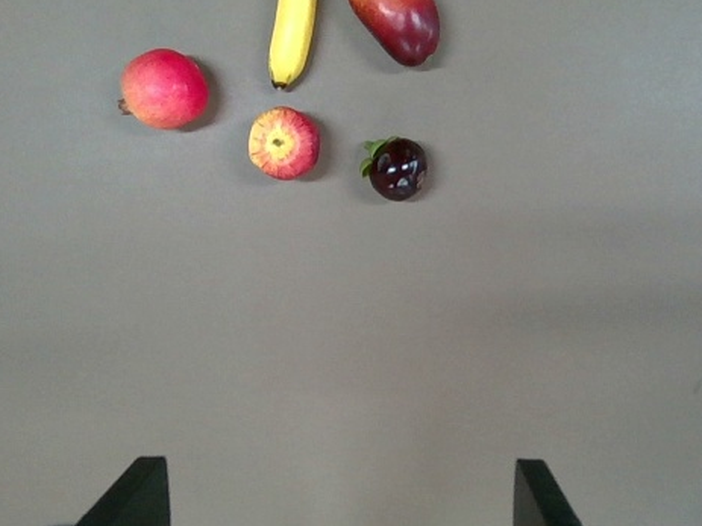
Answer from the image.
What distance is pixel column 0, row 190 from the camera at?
66.2 cm or so.
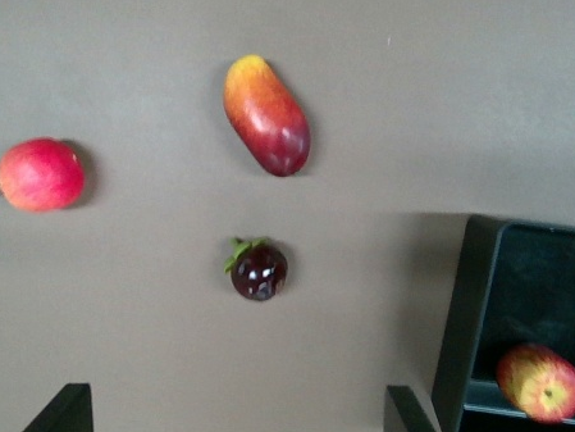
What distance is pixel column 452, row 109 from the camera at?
51.4 cm or so.
